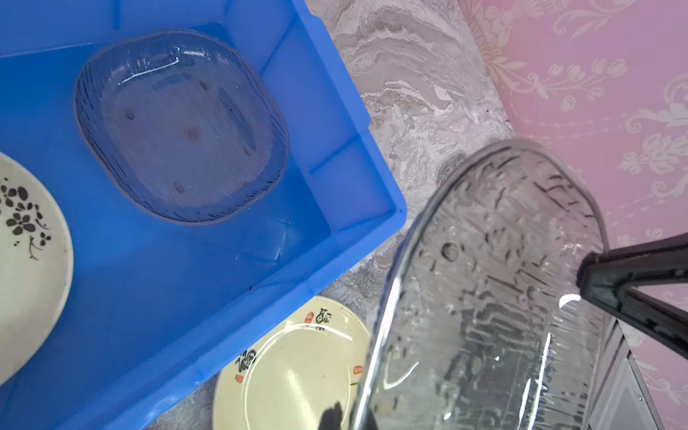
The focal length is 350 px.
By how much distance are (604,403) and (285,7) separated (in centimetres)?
69.0

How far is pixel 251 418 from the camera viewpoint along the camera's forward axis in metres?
0.275

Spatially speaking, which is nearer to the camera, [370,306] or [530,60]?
[370,306]

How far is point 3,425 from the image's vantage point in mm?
206

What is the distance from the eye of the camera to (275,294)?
227mm

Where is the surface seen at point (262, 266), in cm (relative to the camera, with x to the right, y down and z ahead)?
(-7.0, 4.2, 30.5)

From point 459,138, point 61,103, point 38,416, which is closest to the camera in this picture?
point 38,416

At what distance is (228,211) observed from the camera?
283 mm

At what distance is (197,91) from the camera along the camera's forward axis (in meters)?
0.306

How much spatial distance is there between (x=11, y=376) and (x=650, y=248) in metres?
0.328

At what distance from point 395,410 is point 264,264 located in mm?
216

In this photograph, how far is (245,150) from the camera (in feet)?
1.042

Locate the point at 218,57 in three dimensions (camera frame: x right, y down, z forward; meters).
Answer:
(-0.109, -0.127, 0.312)

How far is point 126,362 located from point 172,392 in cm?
9.4

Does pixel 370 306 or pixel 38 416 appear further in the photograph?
pixel 370 306

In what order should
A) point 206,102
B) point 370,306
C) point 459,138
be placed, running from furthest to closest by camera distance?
1. point 459,138
2. point 370,306
3. point 206,102

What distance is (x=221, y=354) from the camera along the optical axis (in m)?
0.188

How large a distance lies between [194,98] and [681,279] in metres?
0.329

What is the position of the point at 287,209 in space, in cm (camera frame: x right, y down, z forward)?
(-5.2, -0.4, 32.9)

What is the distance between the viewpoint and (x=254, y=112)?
321 millimetres

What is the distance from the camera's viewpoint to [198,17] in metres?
0.314

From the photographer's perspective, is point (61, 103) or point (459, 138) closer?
point (61, 103)

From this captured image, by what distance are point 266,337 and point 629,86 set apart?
1.923ft
